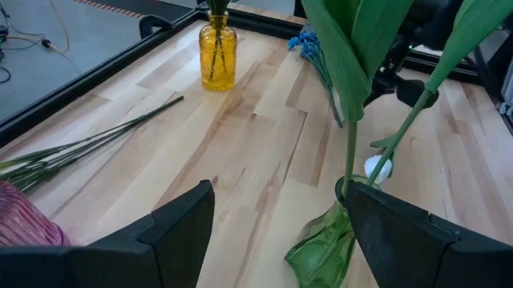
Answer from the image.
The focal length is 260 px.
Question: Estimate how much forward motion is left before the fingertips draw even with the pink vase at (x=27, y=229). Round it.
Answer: 8 centimeters

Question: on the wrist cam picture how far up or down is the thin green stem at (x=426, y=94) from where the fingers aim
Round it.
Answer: up: 3 centimeters

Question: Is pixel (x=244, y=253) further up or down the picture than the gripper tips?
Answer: down

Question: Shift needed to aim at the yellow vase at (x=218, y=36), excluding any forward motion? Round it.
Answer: left: 8 centimeters / up: 8 centimeters

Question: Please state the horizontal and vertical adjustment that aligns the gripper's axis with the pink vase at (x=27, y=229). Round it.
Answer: left: 20 centimeters / down: 8 centimeters

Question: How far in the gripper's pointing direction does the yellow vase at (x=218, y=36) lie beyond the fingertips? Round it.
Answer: 36 centimeters

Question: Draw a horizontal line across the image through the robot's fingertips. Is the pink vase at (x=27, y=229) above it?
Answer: no

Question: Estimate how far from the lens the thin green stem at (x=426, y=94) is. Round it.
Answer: 15 centimeters

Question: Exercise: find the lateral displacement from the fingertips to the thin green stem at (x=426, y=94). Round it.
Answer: right: 9 centimeters

